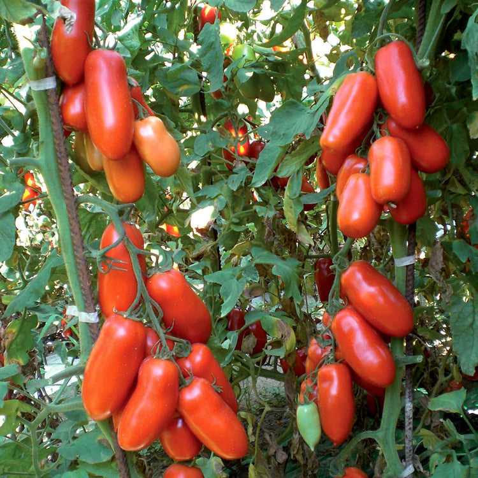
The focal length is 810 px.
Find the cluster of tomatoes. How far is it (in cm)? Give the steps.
Location: (156, 369)
Edges: (104, 231), (194, 455)
Span in pixels = √((194 − 104)² + (455 − 231)²) = 241 px
True span ≈ 20.4 cm
Distance from the camera = focal length × true span ÷ span in pixels = 810 × 20.4 ÷ 241 = 68.6 cm
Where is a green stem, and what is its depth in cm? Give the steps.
Location: (51, 174)
Edges: (23, 26), (85, 360)
Span in pixels = √((85 − 23)² + (360 − 26)²) = 340 px
True span ≈ 28.3 cm
Distance from the camera = focal length × true span ÷ span in pixels = 810 × 28.3 ÷ 340 = 67.4 cm
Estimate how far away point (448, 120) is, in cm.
83.3
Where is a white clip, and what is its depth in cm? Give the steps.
Location: (83, 315)
Edges: (66, 309), (99, 320)
Span in pixels = √((99 − 66)² + (320 − 309)²) = 35 px
True span ≈ 3.0 cm
Distance from the camera = focal length × true span ÷ span in pixels = 810 × 3.0 ÷ 35 = 69.4 cm
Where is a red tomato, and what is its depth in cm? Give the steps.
Location: (108, 104)
Edges: (102, 49), (115, 159)
Span in pixels = √((115 − 102)² + (159 − 49)²) = 111 px
True span ≈ 8.8 cm
Distance from the camera = focal length × true span ÷ span in pixels = 810 × 8.8 ÷ 111 = 64.2 cm
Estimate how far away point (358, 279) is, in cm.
80.5
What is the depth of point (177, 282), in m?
0.706
